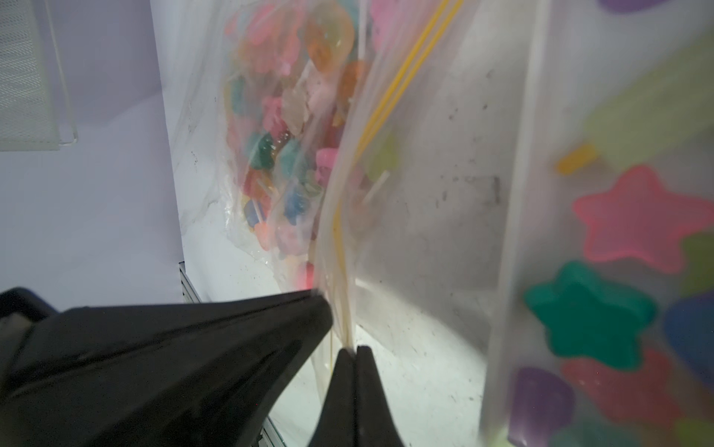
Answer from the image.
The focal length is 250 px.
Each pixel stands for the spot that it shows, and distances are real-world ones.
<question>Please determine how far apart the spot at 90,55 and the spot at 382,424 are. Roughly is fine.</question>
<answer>619 mm</answer>
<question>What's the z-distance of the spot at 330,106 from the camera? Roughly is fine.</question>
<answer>111 mm</answer>
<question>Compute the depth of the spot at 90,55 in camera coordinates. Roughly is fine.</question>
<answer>402 mm</answer>
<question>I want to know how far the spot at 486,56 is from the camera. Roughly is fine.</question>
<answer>78 mm</answer>
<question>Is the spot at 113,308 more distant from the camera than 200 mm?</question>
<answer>no</answer>
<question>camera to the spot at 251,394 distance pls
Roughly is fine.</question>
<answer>89 mm</answer>
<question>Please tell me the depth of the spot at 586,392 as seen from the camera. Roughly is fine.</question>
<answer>69 mm</answer>
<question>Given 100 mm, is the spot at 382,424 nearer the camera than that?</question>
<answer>yes</answer>
